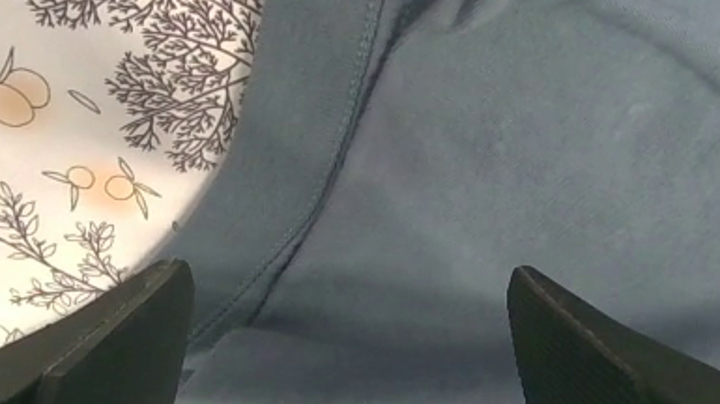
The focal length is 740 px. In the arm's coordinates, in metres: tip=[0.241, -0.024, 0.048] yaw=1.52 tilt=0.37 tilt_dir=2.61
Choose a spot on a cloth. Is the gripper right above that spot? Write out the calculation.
Cloth: at (612, 25)
Going straight down, the gripper lands at: (320, 192)
Error right in the image ≈ 0.067 m
Error up in the image ≈ 0.038 m
Image right, in the arm's axes = (cos(yaw), sin(yaw)) = (cos(1.52), sin(1.52)) = (0.051, 0.999)
Image up, in the arm's axes = (-sin(yaw), cos(yaw)) = (-0.999, 0.051)
Move = error right · image right + error up · image up = 0.067 · (0.051, 0.999) + 0.038 · (-0.999, 0.051) = (-0.035, 0.069) m
Goal = tip + move = (0.241, -0.024) + (-0.035, 0.069) = (0.206, 0.045) m
Length of the move = √((-0.035)² + 0.069²) = 0.077 m
Lined up (within 0.02 m)? 0.077 ≥ 0.02, so no
